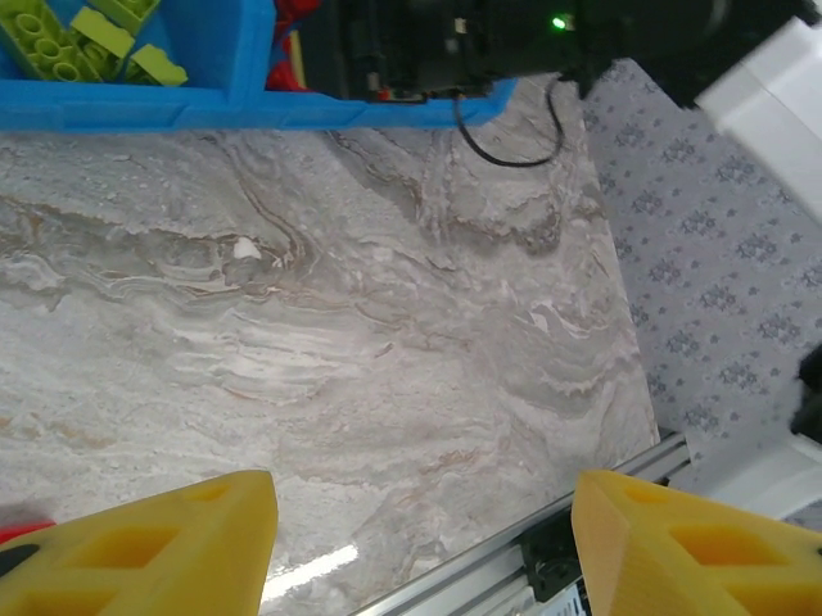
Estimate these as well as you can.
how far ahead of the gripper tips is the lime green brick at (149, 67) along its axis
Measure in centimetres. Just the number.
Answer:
30.6
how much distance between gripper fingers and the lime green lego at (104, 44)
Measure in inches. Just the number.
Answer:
14.6
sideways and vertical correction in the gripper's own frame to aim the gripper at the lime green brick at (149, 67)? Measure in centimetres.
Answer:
left 18.7, then up 7.4
